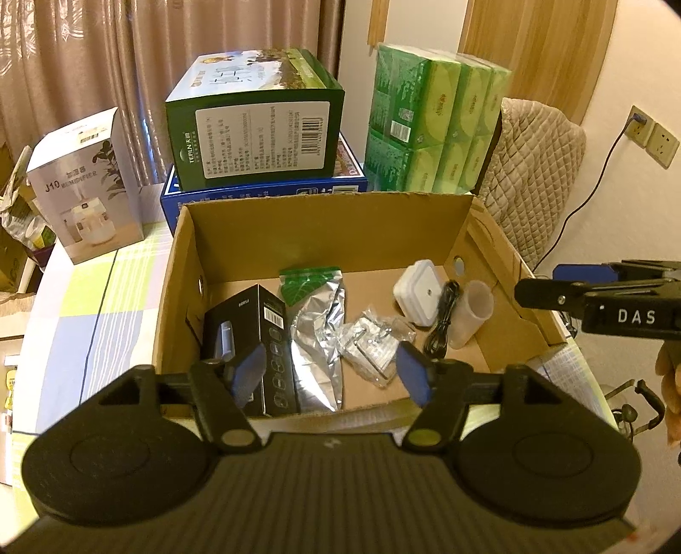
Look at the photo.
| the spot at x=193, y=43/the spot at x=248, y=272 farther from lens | spot at x=193, y=43 |
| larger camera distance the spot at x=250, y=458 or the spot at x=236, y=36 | spot at x=236, y=36 |
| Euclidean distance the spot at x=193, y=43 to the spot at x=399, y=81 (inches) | 42 |
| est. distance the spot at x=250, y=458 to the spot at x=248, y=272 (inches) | 13 |
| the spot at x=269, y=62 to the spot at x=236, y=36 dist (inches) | 36 |
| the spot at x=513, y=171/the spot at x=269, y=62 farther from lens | spot at x=513, y=171 |
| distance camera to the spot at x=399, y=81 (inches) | 14 |
